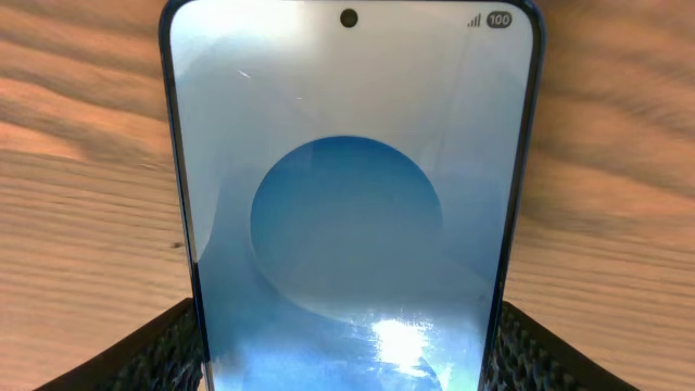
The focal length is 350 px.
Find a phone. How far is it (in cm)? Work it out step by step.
Position in the image: (351, 103)
Opposite edges: (180, 195), (517, 195)
Apparent size = 517 − 180 = 337 px
Physical size ≈ 7.5 cm
Distance from the camera = focal length × physical size / apparent size = 350 × 7.5 / 337 = 7.8 cm
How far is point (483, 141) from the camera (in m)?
0.074
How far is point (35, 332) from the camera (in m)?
0.121
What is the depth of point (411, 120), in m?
0.074
